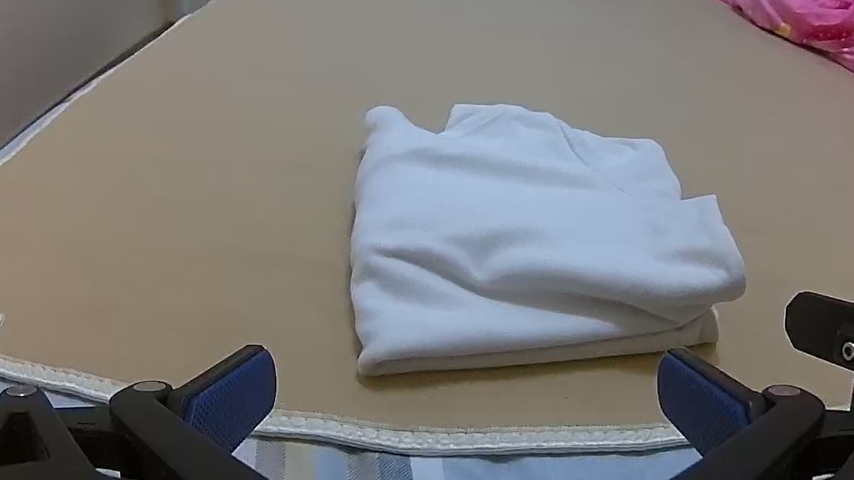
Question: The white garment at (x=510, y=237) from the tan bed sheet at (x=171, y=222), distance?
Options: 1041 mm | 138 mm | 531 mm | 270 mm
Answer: 270 mm

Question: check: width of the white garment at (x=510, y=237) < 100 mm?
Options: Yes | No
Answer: No

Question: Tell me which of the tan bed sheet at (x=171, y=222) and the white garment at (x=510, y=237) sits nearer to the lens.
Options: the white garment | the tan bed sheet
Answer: the white garment

